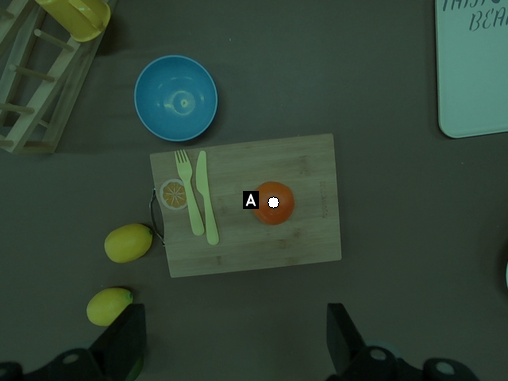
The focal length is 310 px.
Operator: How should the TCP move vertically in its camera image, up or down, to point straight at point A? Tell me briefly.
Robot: Up from the camera's view.
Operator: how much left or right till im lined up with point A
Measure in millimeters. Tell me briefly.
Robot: Something like 37 mm right.
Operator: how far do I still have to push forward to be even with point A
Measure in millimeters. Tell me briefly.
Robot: 347 mm in the pointing direction.
